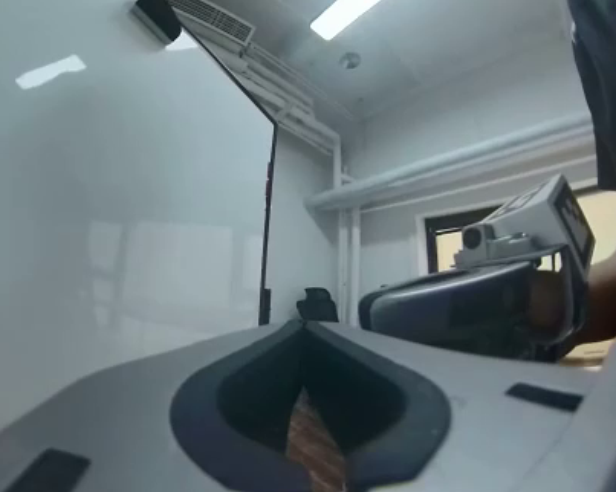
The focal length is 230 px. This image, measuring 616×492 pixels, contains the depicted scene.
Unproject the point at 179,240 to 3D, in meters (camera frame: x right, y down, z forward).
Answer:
(-0.254, -0.005, 0.424)

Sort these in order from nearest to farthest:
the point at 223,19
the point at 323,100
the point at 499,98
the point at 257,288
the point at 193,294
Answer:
the point at 193,294
the point at 257,288
the point at 223,19
the point at 499,98
the point at 323,100

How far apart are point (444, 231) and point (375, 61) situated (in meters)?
1.932

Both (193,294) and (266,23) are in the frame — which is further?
(266,23)

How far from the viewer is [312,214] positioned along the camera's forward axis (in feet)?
8.847

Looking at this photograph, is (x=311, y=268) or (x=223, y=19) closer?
(x=223, y=19)

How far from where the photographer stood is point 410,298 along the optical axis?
0.111 metres

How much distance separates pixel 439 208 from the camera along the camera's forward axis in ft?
6.878

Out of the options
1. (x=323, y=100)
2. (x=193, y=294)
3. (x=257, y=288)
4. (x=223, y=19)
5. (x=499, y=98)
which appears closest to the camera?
(x=193, y=294)

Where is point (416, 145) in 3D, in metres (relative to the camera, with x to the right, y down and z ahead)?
(1.116, -0.989, 2.076)

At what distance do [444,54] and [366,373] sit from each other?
110.18 inches

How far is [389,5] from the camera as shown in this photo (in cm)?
125.1

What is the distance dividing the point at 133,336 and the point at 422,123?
8.770ft

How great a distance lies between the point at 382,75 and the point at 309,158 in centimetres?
129.5

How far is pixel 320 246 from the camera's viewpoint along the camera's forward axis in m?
2.748

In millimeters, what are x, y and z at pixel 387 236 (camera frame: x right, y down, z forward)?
(861, -95, 2440)

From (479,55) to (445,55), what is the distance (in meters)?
0.365

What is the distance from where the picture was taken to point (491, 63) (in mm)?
1522

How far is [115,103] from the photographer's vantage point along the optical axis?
0.265 m

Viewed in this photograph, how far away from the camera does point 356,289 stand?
2.507 meters

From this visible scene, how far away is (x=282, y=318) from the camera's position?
7.478ft

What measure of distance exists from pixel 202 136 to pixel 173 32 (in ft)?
0.774

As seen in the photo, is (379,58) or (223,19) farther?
(379,58)
